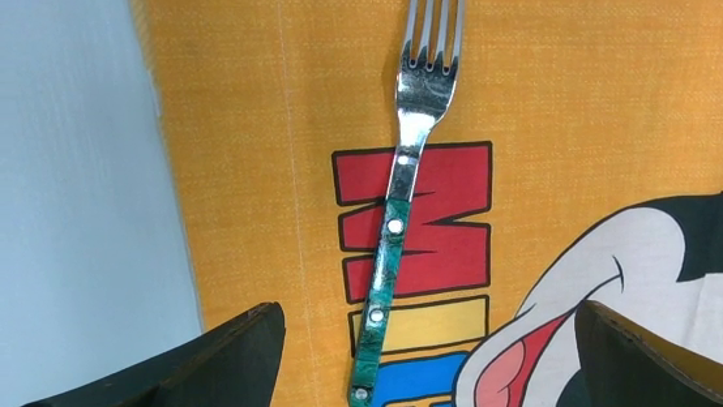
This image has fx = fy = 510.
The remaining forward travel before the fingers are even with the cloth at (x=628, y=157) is 12.5 cm.
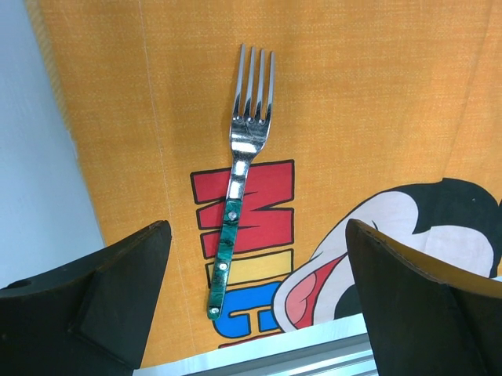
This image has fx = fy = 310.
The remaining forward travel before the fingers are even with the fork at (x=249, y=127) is 7.2 cm.
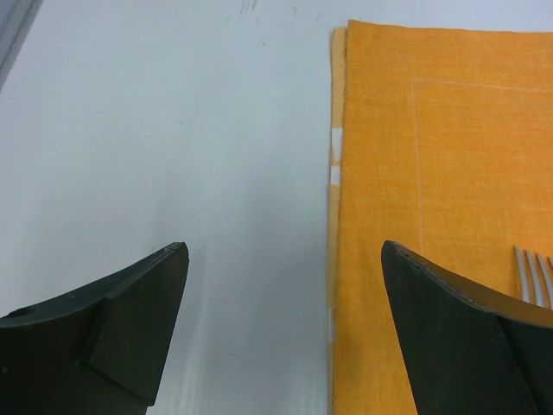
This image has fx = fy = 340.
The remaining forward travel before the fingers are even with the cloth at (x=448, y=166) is 7.6 cm.
